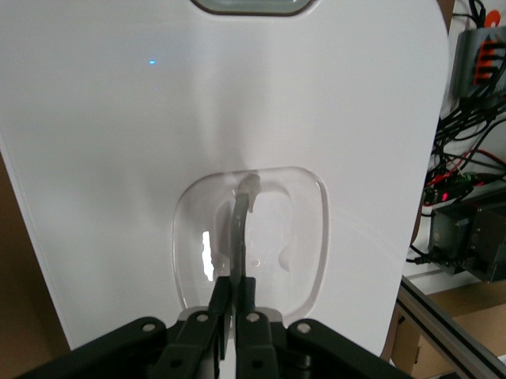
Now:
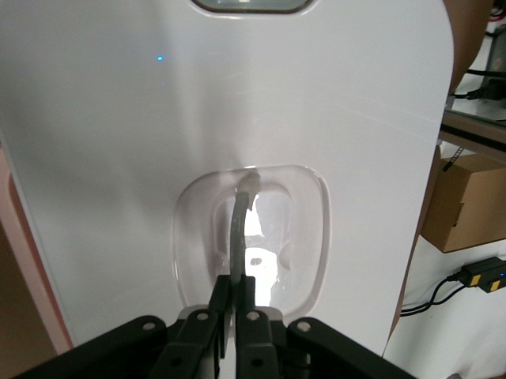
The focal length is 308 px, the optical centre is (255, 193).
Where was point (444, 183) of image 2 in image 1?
[402, 331]
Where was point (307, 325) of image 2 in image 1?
on the gripper
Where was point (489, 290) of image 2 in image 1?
out of view
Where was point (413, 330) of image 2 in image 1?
out of view
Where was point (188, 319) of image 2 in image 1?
on the gripper
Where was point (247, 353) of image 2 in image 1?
on the gripper
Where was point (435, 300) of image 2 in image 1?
out of view
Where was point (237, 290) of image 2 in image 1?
on the gripper
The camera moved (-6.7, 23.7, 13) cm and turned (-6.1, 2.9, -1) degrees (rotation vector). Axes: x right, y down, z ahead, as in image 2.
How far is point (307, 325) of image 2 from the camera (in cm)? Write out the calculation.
Match in image 1: it moves with the camera, so can't triangulate
Depth ≈ 11.1 cm
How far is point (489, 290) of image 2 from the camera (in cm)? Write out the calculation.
Match in image 1: out of view, so can't triangulate
Depth ≈ 79.8 cm
